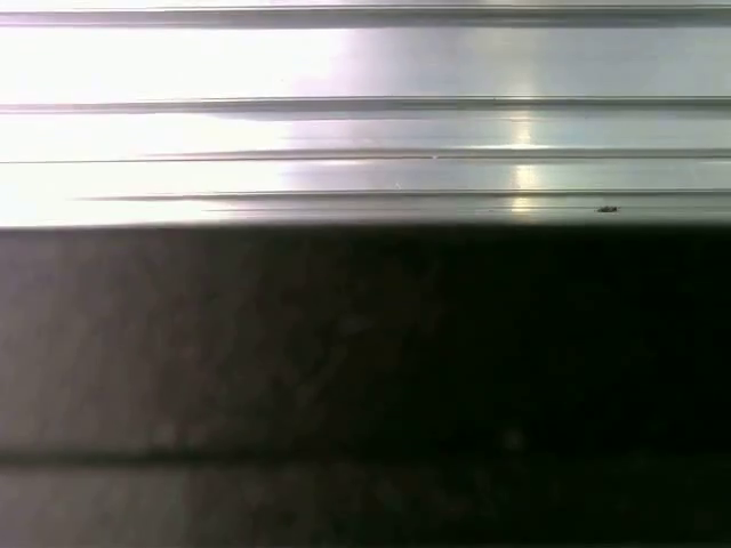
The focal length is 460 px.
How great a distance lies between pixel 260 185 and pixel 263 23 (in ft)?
0.23

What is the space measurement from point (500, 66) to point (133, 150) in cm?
16.2

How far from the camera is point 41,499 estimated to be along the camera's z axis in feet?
0.53

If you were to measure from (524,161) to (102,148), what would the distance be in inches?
7.19

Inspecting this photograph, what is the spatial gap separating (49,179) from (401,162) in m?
0.15

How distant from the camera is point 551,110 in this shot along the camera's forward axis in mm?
195

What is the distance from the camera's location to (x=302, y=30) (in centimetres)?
19.2

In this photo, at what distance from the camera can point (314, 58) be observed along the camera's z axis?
19.2cm

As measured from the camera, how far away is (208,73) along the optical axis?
0.629 ft

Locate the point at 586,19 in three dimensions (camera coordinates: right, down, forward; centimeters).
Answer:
(9.6, -11.1, 19.3)

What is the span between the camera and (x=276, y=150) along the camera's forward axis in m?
0.20

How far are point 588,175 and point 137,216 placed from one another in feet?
0.65

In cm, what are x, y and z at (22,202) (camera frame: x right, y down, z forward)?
(-14.7, -3.3, 19.3)

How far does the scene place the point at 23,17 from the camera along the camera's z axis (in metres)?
0.19

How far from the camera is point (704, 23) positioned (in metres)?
0.19

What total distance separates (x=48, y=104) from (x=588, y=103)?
0.23 metres

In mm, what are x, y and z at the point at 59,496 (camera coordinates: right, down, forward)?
(-109, 78, 161)

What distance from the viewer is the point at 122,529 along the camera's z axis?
0.16 metres

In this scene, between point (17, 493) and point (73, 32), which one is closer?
point (17, 493)

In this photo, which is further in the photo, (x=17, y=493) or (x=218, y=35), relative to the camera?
(x=218, y=35)
